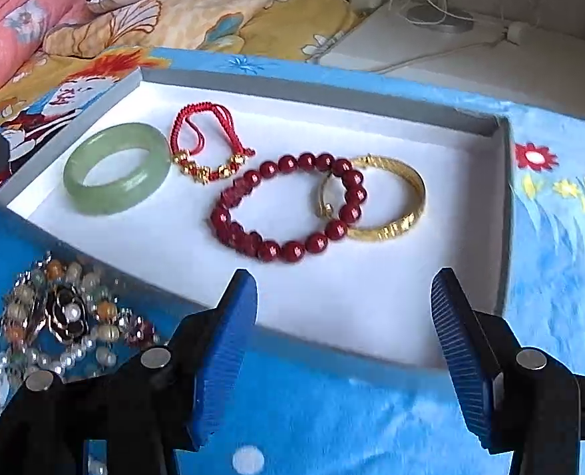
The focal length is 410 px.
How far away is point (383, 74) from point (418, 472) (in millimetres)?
595

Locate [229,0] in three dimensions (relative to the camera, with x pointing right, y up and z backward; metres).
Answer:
(-0.150, 0.498, -0.770)

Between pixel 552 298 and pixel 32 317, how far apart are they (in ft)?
0.824

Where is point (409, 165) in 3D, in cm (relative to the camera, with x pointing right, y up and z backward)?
(7.1, 4.3, -24.1)

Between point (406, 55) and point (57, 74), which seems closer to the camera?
point (406, 55)

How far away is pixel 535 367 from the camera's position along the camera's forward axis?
0.230ft

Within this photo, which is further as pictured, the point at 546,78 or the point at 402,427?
the point at 546,78

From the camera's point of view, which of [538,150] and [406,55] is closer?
[538,150]

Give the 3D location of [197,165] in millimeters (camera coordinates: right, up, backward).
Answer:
(-62, 44, -256)

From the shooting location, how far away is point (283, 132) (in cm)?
27.3

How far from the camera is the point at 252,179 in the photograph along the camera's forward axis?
9.24 inches

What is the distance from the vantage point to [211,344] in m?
0.089

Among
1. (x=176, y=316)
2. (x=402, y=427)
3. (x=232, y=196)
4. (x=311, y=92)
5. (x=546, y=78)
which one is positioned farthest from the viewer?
(x=546, y=78)

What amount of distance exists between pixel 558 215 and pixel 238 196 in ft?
0.612

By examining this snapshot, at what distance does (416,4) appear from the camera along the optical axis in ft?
2.603

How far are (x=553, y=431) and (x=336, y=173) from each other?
0.185 meters

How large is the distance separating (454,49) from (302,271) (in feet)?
2.102

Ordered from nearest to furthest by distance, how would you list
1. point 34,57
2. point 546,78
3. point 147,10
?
point 546,78 → point 147,10 → point 34,57

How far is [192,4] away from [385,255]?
29.99 inches

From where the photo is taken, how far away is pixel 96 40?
2.589 ft

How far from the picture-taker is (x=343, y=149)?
25.6cm

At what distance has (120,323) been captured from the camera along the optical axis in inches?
7.10

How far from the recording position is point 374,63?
2.066ft
